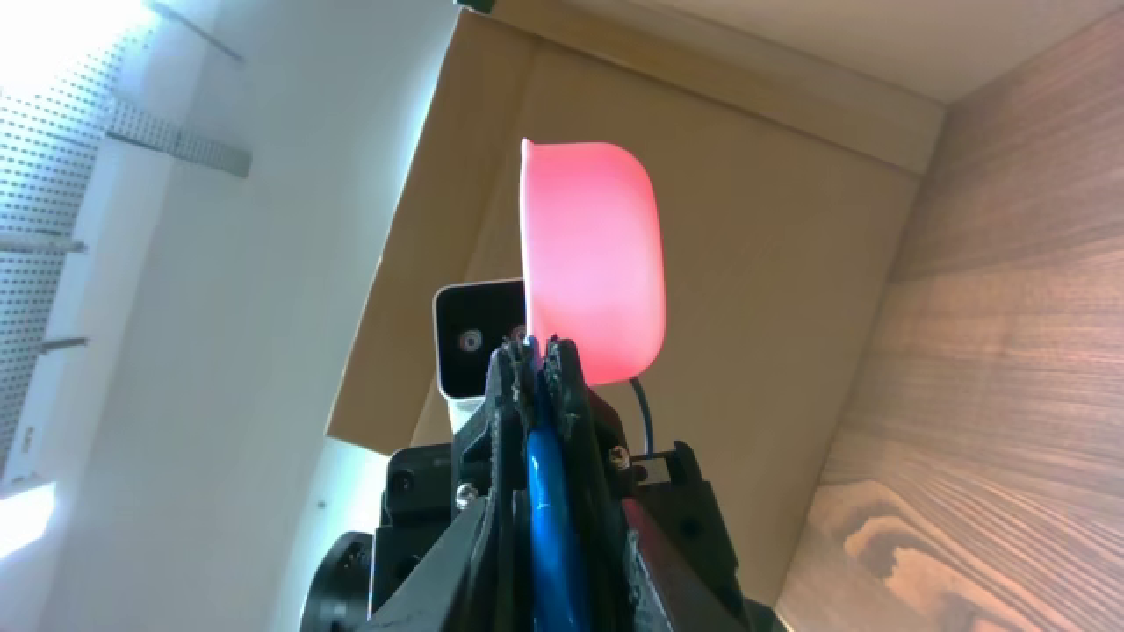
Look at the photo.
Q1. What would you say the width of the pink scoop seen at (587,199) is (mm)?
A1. 34 mm.

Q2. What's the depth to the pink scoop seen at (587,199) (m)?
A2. 0.136 m.

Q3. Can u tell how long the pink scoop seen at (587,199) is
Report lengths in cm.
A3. 6.1 cm.

